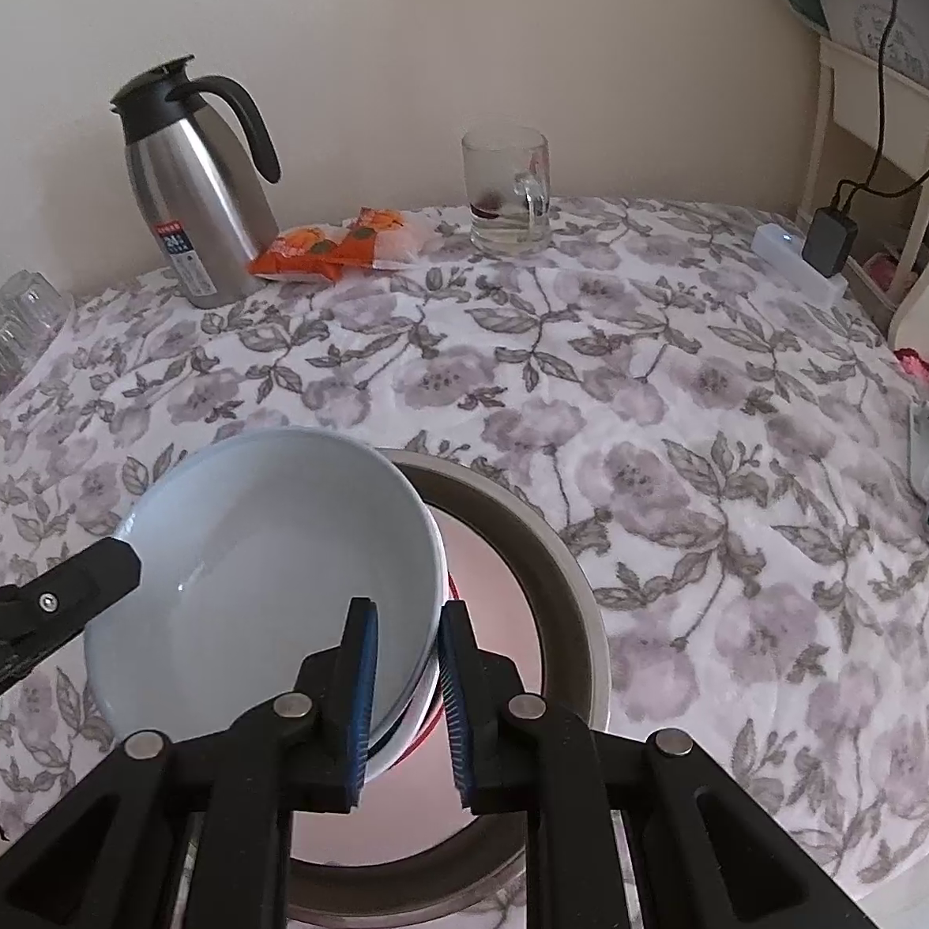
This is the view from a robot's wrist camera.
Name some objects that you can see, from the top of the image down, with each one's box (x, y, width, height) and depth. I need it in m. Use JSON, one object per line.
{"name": "clear glass mug", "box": [462, 124, 89, 133], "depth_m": 0.351}
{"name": "pink plate", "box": [291, 508, 251, 358], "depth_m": 0.169}

